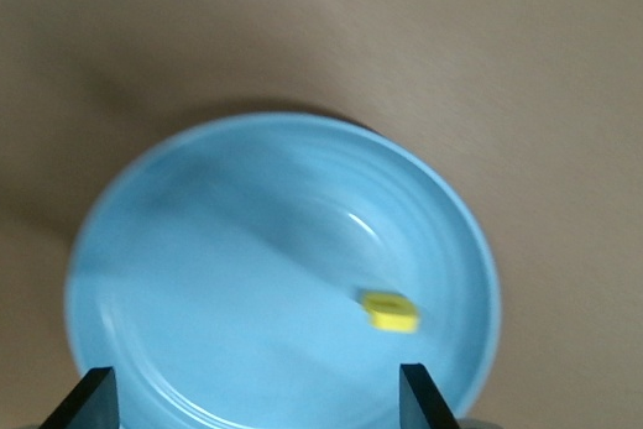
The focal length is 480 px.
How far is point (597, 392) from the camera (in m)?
0.258
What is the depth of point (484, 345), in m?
0.223
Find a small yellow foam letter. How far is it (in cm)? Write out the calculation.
Pixel: (391, 310)
Endpoints: (367, 309), (417, 314)
Size in pixels = sqrt((417 - 367)^2 + (314 - 309)^2) = 50 px
Actual size ≈ 2.4 cm
Depth = focal length * actual size / size in pixels = 480 * 2.4 / 50 = 23.0 cm
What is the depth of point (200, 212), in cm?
22.3
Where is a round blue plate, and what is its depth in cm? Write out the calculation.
Pixel: (200, 268)
Endpoints: (64, 302), (500, 302)
Size in pixels = 500 - 64 = 436 px
Actual size ≈ 19.7 cm
Depth = focal length * actual size / size in pixels = 480 * 19.7 / 436 = 21.7 cm
